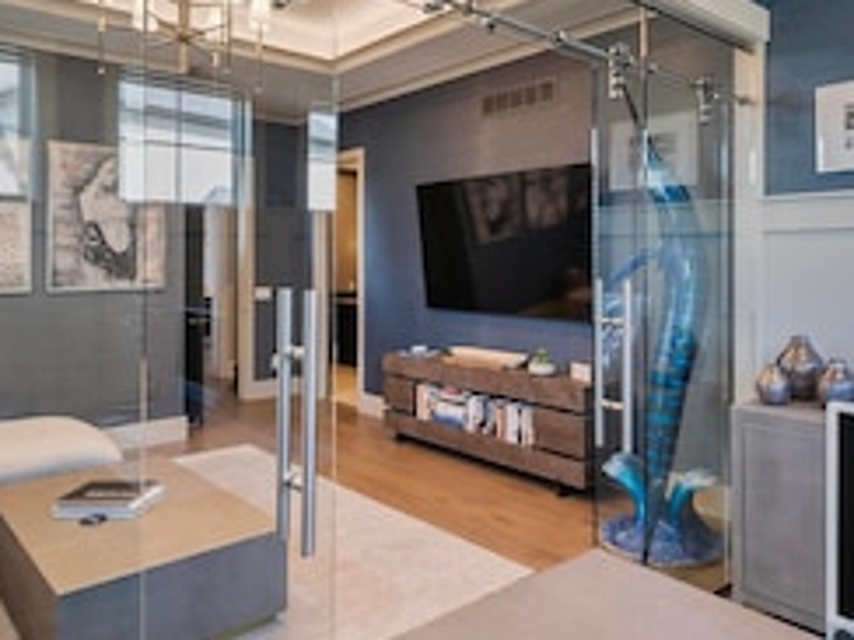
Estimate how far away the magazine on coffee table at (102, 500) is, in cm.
234.4
